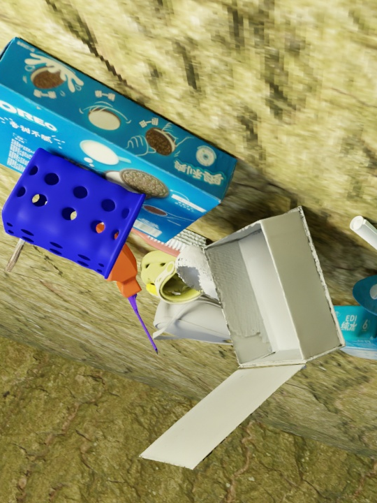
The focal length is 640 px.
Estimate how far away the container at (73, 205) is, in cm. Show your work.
Endpoints: (13, 186), (126, 239)
Actual size ≈ 12.7 cm
Apparent size = √((126 - 13)² + (239 - 186)²) = 125 px
Depth = focal length × actual size / apparent size = 640 × 12.7 / 125 = 65.0 cm
